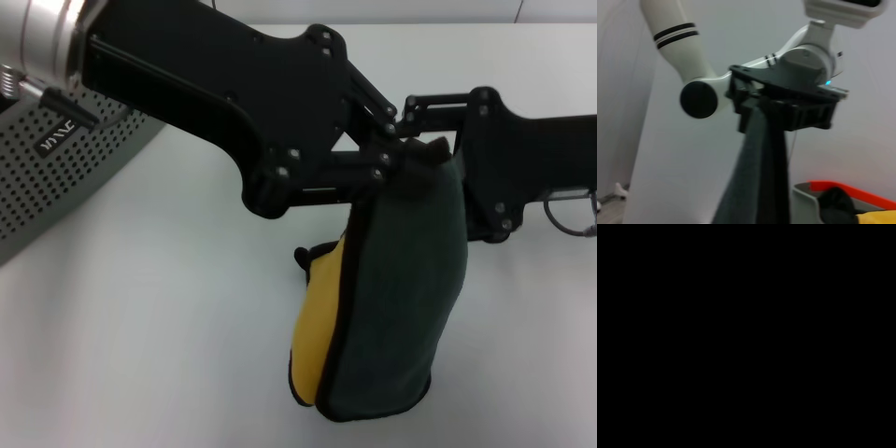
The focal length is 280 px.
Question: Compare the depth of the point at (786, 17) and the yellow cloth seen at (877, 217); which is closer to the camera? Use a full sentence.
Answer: Of the point at (786, 17) and the yellow cloth seen at (877, 217), the shallower in depth is the yellow cloth seen at (877, 217).

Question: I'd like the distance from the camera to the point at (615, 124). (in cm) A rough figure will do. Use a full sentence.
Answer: The picture puts the point at (615, 124) at a depth of 218 centimeters.

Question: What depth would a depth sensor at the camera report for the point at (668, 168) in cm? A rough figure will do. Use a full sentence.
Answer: The distance between the camera and the point at (668, 168) comes out to 77 centimeters.

